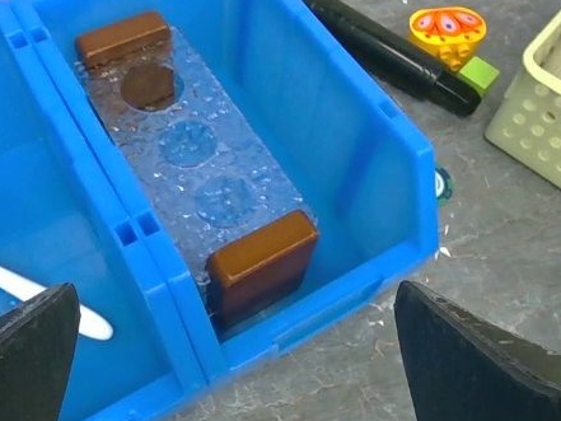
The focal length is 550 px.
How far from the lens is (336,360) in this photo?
338 mm

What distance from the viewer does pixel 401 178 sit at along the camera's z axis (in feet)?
0.992

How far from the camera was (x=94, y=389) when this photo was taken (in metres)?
0.308

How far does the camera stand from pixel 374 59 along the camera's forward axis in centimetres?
44.1

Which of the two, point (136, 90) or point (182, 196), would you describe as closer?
point (182, 196)

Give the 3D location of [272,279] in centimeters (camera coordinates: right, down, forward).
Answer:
(-0.5, 3.8, 30.2)

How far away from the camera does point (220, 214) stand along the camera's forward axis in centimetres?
29.8

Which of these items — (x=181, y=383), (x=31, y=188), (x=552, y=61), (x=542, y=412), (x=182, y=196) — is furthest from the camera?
(x=552, y=61)

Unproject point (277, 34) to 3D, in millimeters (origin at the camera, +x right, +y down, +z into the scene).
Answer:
(-2, -110, 348)

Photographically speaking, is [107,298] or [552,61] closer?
[107,298]

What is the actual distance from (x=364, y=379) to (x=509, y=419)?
0.256 metres

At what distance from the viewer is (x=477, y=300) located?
1.210ft

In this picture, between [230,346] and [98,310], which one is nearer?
[230,346]

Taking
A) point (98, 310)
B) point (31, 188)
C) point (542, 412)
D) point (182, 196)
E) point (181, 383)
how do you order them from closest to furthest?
1. point (542, 412)
2. point (181, 383)
3. point (182, 196)
4. point (98, 310)
5. point (31, 188)

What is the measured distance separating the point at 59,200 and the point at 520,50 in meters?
0.401

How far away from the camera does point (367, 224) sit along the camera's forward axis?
0.353 meters

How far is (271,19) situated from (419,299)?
0.261m

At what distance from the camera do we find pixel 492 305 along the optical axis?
36.9 centimetres

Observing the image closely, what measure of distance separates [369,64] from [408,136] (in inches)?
7.01

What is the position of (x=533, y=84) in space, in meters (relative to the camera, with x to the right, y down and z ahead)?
(0.163, -0.082, 0.370)

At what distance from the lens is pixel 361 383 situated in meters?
0.332

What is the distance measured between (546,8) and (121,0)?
1.286ft

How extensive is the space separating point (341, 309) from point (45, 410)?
21.8 cm
